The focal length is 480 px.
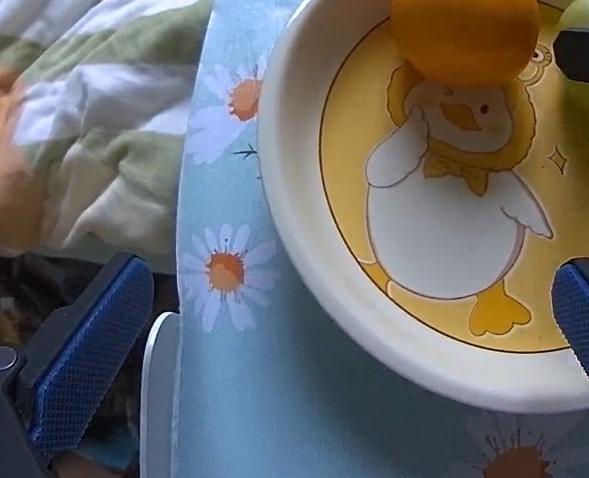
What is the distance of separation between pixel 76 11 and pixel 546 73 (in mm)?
480

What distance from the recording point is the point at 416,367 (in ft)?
0.412

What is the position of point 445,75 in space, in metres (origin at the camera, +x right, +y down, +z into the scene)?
(0.054, -0.057, 0.155)

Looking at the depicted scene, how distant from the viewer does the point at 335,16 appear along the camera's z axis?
0.167m

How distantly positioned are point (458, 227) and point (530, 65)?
84 mm

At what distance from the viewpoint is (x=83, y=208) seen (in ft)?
1.332

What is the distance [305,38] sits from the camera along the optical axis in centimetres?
15.9

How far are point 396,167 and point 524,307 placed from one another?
0.070 meters

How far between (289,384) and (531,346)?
0.274 feet

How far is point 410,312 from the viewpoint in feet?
0.508

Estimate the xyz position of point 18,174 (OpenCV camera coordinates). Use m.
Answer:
(-0.267, -0.045, 0.404)

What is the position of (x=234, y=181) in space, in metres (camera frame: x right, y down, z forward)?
(-0.023, -0.021, 0.181)

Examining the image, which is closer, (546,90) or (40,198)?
(546,90)

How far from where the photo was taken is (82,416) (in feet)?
0.274

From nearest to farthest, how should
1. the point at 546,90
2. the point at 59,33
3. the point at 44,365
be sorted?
1. the point at 44,365
2. the point at 546,90
3. the point at 59,33

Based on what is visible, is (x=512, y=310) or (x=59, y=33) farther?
(x=59, y=33)

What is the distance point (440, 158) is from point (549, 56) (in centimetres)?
7.6

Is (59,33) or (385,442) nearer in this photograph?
(385,442)

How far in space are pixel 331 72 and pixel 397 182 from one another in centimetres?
5.0

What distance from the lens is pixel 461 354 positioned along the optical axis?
0.468ft

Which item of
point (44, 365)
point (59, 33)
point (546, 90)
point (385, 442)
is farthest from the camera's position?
point (59, 33)

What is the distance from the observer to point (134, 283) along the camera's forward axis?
11.0cm

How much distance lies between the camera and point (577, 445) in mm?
145
